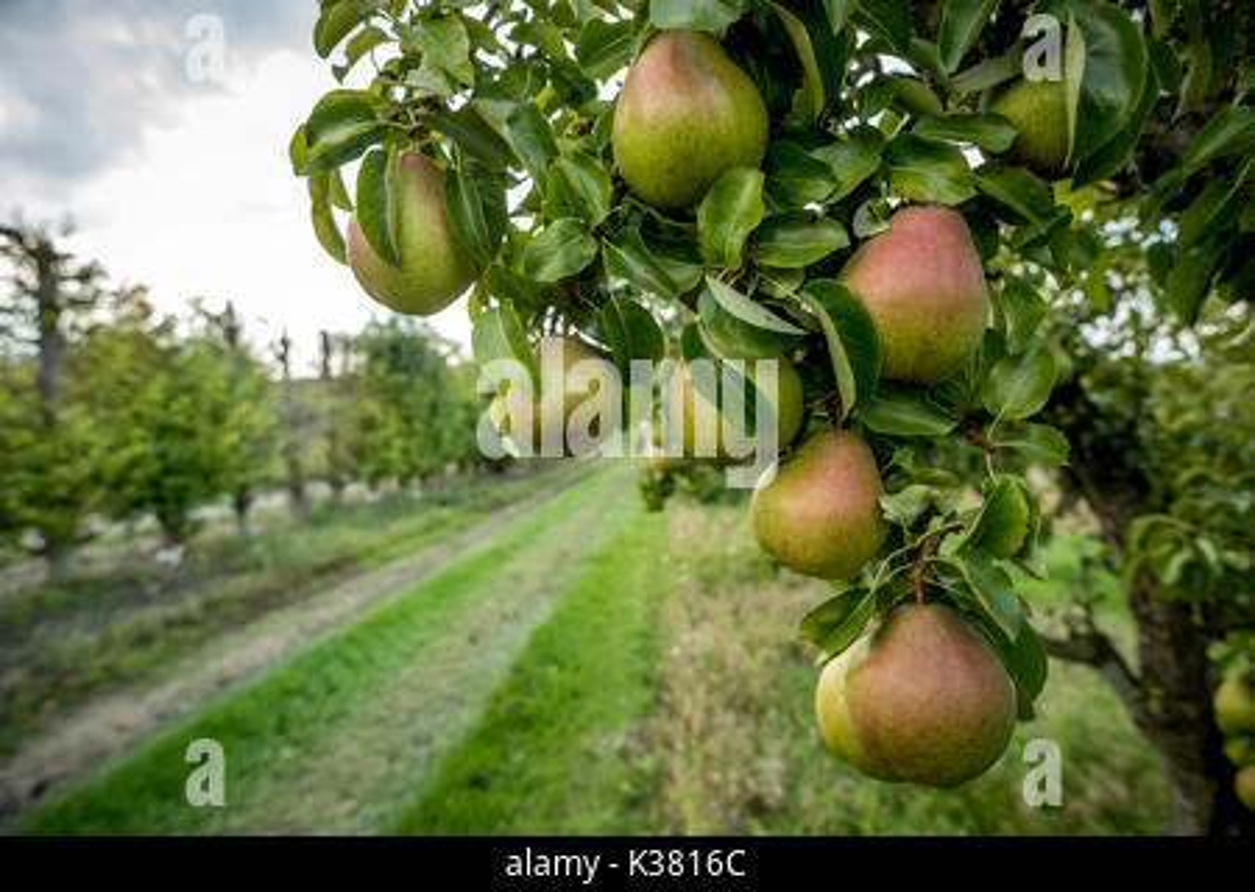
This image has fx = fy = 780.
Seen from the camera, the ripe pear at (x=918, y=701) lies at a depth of thirty-one centimetres.
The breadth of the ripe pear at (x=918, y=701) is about seven centimetres.
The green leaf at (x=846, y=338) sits thirty centimetres from the camera.
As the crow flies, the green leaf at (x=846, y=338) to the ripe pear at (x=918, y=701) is fifteen centimetres.
